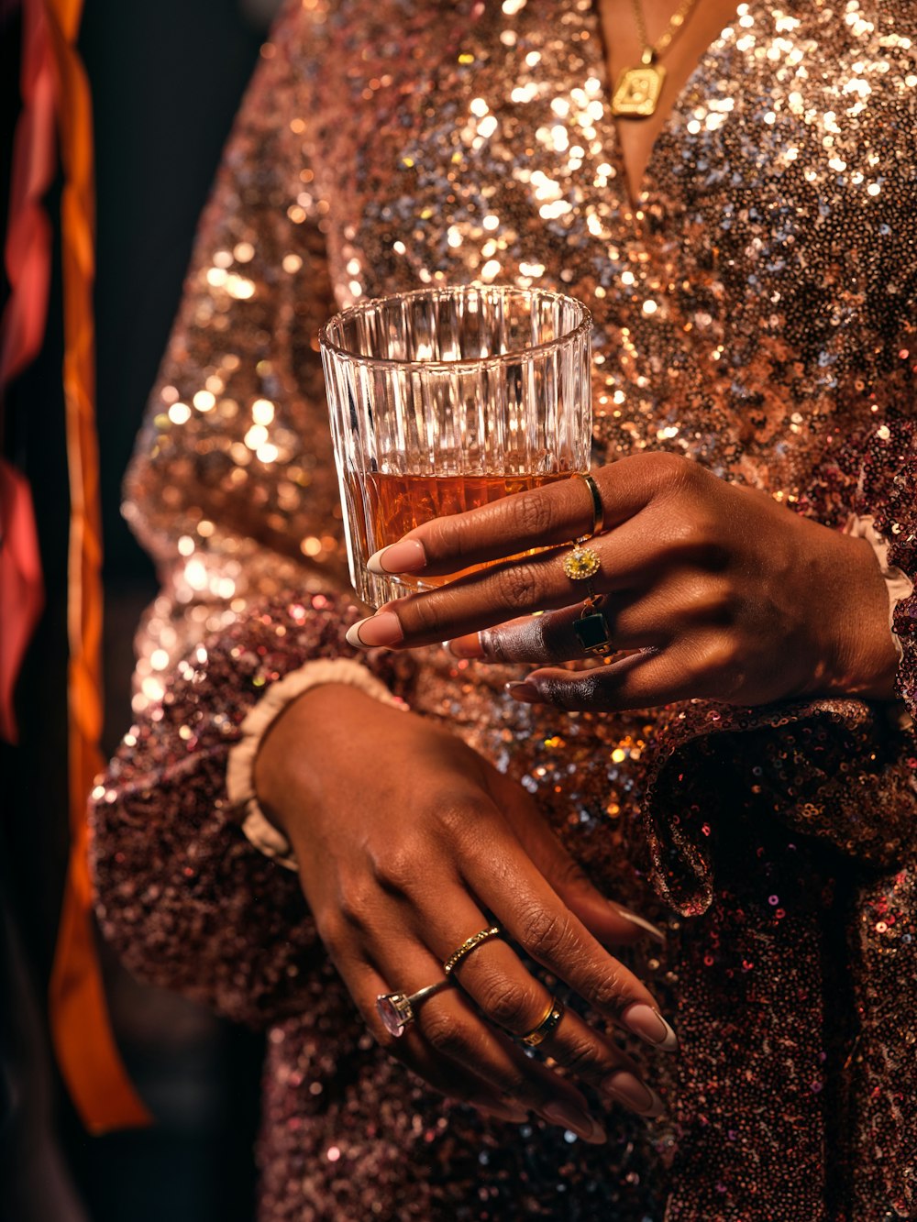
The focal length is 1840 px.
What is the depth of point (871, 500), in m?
0.565
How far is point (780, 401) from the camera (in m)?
0.602
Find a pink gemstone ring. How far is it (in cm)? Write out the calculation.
Position in the image: (403, 1007)
Endpoints: (383, 1020), (447, 979)
Size in pixels = sqrt((447 - 383)**2 + (1020 - 979)**2) = 76 px
Actual size ~ 2.4 cm
Distance from the camera = focal length * actual size / size in pixels = 1840 * 2.4 / 76 = 58.1 cm
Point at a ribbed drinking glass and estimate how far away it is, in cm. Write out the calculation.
Position in the image: (450, 408)
Endpoints: (345, 509), (572, 298)
Size in pixels = sqrt((572 - 345)**2 + (509 - 298)**2) = 310 px
Actual size ~ 8.9 cm
Distance from the camera = focal length * actual size / size in pixels = 1840 * 8.9 / 310 = 52.8 cm
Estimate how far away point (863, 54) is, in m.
0.588
